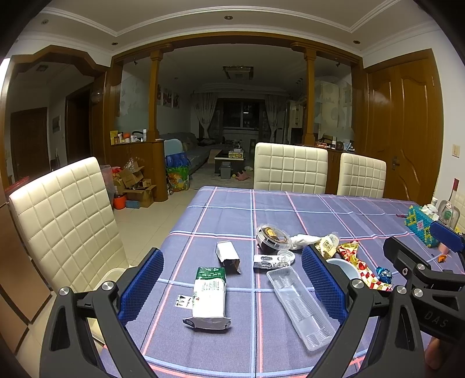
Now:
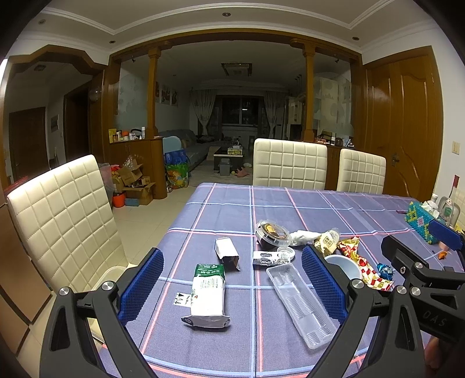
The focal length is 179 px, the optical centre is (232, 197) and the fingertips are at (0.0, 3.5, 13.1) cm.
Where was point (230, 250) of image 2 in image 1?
[231, 253]
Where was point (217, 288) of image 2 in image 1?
[218, 290]
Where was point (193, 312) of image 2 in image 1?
[195, 314]
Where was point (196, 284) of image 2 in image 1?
[198, 286]
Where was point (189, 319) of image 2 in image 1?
[190, 321]
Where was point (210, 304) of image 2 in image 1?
[211, 306]
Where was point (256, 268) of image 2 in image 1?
[257, 271]
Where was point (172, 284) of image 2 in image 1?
[173, 286]
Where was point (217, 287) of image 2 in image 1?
[218, 290]
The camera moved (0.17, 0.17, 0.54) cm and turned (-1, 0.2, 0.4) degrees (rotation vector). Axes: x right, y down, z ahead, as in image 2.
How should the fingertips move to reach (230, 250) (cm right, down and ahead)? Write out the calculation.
In image 1: (231, 253)
Lens distortion: small
Corrected for the turn = (231, 253) rotated by (1, -0.2, -0.4) degrees = (231, 250)
Shift in x = 231 - 230 = 1 px, too small to triangulate
Depth ≈ 33.5 cm
Right of the camera ≈ -0.4 cm
Down from the camera ≈ 10.2 cm
Offset = (right, down, depth) - fingertips = (-0.4, 10.2, 33.5) - (0.0, 3.5, 13.1) = (-0.4, 6.7, 20.4) cm
Between the fingers? no
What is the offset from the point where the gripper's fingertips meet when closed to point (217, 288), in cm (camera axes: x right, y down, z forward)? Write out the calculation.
In image 1: (218, 290)
Lens distortion: too large to triangulate
Depth ≈ 24.0 cm
Right of the camera ≈ -2.2 cm
Down from the camera ≈ 13.4 cm
Offset = (right, down, depth) - fingertips = (-2.2, 13.4, 24.0) - (0.0, 3.5, 13.1) = (-2.2, 9.9, 10.9) cm
Between the fingers? no
